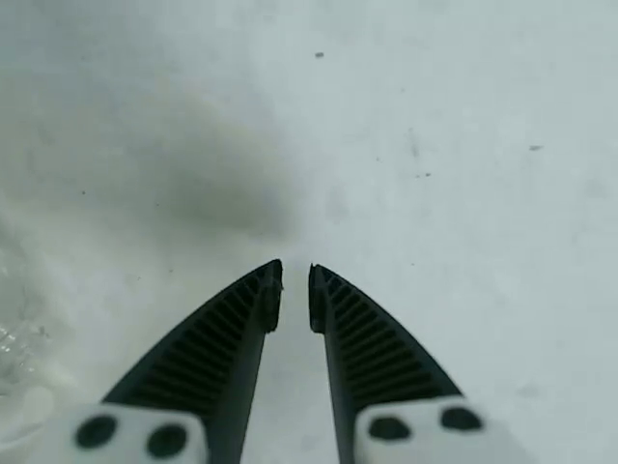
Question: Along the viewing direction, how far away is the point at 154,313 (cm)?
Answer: I'd estimate 18.4 cm.

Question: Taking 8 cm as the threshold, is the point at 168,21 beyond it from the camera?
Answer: Yep.

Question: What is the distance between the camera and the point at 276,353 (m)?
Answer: About 0.188 m.

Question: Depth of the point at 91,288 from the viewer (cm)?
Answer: 18.0 cm, roughly.

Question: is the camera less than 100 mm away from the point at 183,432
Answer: Yep.

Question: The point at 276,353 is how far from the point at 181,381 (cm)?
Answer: Around 10.4 cm.

